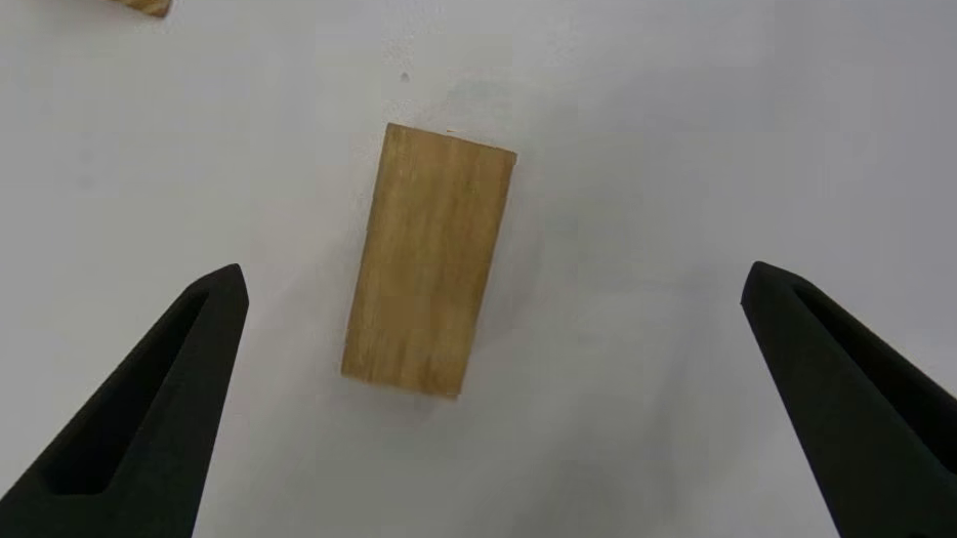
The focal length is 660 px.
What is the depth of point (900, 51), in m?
0.169
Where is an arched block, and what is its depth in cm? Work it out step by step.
Position in the image: (428, 260)
Opposite edges: (401, 389), (452, 137)
Size in pixels = sqrt((452 - 401)**2 + (389 - 137)**2) = 257 px
Physical size ~ 6.1 cm
Depth = focal length * physical size / size in pixels = 660 * 6.1 / 257 = 15.7 cm
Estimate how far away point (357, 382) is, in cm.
19.3
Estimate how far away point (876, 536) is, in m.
0.087
